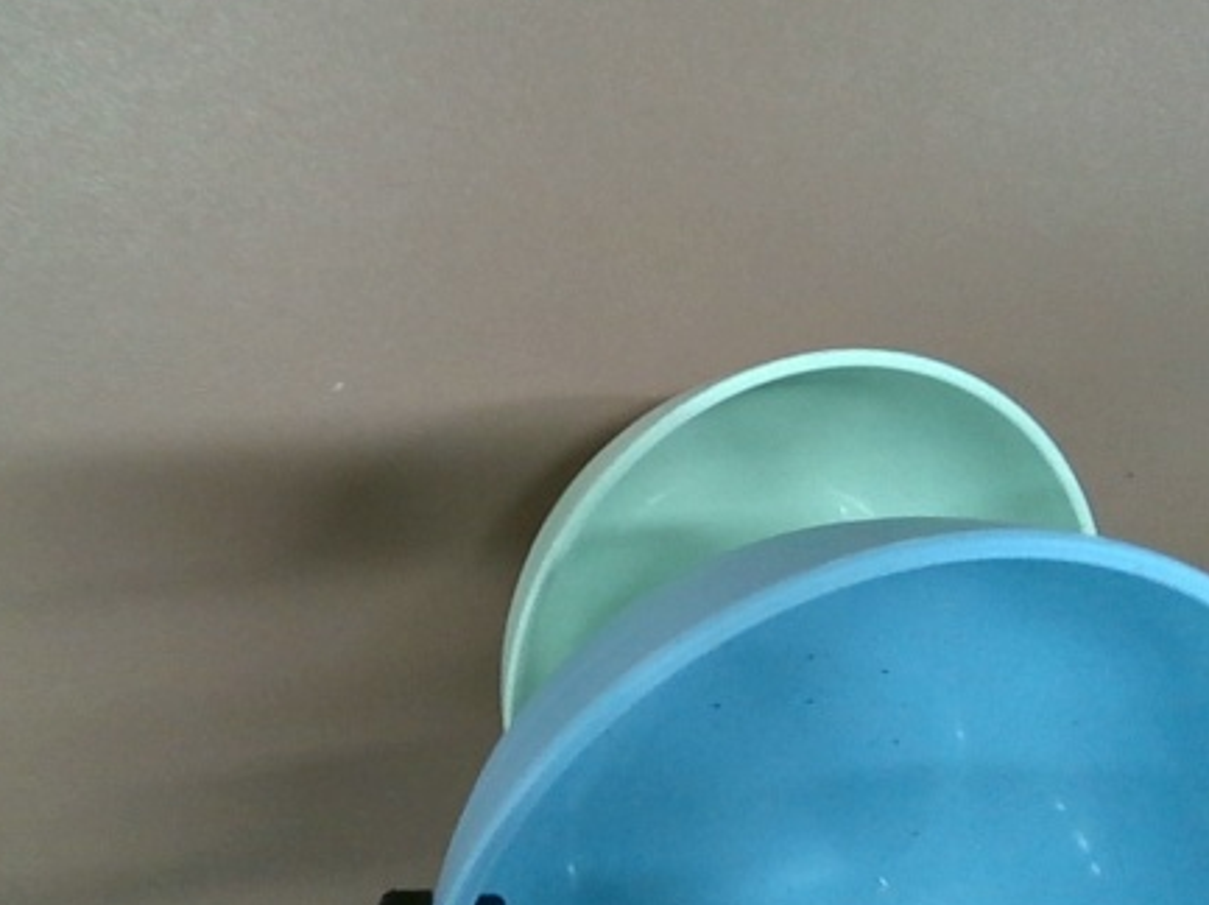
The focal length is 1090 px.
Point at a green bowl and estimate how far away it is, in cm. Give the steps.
Location: (791, 490)
Endpoints: (518, 585), (1029, 415)
Span in the image = sqrt((1029 - 518)**2 + (585 - 415)**2) = 539 px
Physical span ~ 11.1 cm
Distance = focal length * physical span / span in the image = 1090 * 11.1 / 539 = 22.4 cm
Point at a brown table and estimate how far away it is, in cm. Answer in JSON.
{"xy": [51, 289], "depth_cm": 21.4}
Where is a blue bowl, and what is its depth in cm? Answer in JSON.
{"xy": [936, 861], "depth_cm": 17.9}
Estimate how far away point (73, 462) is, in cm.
22.3
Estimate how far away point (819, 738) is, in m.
0.177
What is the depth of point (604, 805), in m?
0.178
